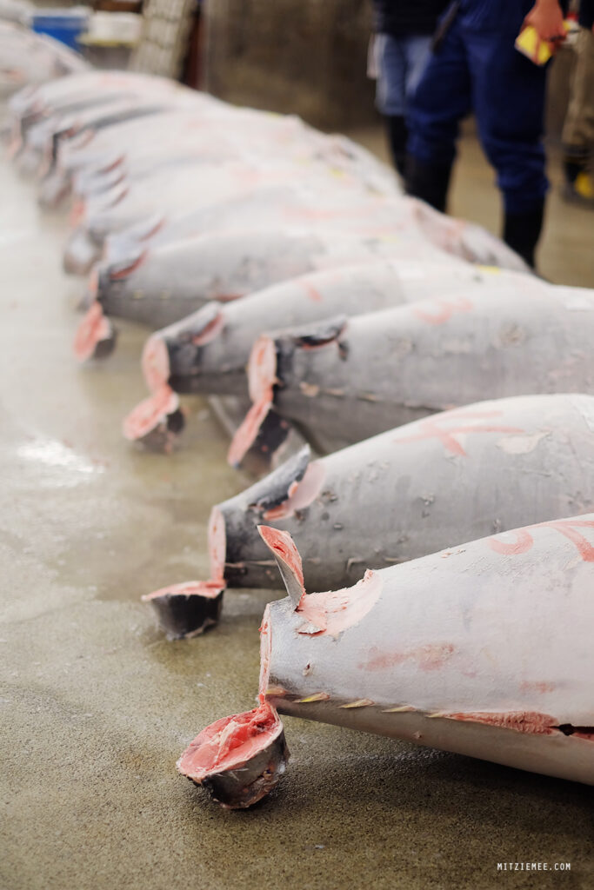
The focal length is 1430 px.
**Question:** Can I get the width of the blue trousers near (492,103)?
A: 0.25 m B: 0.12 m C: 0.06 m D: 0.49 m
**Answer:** D

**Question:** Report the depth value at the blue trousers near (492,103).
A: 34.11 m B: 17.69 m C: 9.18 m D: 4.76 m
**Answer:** D

